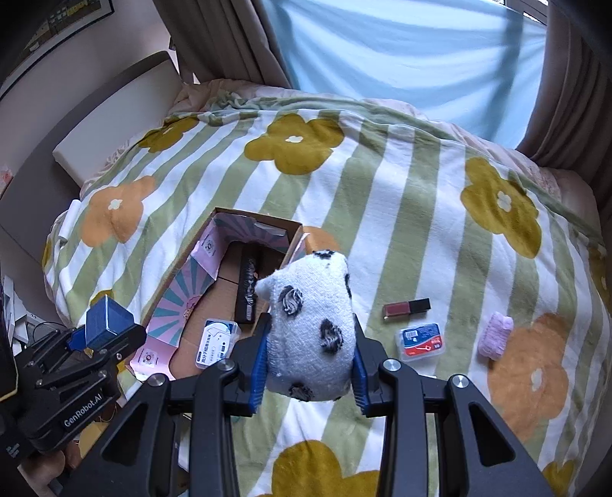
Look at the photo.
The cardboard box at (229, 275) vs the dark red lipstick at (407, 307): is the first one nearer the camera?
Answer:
no
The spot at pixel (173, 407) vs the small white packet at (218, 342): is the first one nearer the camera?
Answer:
yes
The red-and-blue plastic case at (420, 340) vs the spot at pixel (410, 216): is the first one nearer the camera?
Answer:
yes
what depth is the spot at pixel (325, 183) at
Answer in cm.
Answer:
Around 49 centimeters.
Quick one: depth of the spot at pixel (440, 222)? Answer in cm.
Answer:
I'd estimate 40 centimeters.
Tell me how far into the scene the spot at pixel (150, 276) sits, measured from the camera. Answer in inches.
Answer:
17 inches, roughly.
